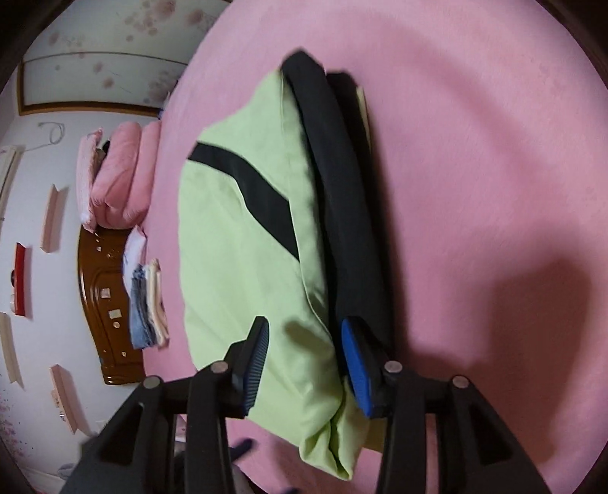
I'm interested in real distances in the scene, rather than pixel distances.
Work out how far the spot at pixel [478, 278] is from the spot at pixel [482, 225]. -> Around 2.7 centimeters, point to point.
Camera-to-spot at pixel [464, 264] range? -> Its depth is about 10.0 centimeters.
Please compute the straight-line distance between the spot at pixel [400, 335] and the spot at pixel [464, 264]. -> 5.7 centimeters or so.
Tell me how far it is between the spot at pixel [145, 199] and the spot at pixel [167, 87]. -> roughly 132.8 centimeters
